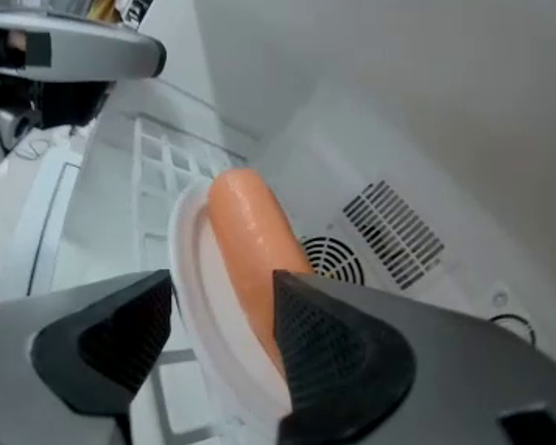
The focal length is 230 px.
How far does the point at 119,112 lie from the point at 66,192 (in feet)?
1.16

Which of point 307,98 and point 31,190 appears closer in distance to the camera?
point 307,98

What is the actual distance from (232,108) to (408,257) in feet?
0.72

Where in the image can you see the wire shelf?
(156,171)

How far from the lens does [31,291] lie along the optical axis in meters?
0.24

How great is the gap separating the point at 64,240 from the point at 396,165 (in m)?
0.43

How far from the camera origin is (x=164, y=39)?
0.14 meters

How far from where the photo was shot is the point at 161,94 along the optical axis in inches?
7.03

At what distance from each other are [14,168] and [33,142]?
28.9cm

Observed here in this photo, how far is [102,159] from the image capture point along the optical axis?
0.655ft

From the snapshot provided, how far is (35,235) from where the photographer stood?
28.3cm

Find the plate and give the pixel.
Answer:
(195, 276)

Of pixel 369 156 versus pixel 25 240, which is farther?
pixel 25 240

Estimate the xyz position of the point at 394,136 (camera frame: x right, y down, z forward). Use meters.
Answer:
(0.113, -0.075, 0.211)

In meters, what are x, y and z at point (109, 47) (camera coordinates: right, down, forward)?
(-0.083, -0.087, 0.077)

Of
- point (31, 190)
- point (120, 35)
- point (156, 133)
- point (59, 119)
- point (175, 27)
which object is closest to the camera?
point (120, 35)

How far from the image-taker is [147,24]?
0.412 feet

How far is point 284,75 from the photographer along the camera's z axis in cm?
22.1

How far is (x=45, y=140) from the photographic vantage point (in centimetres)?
105.3
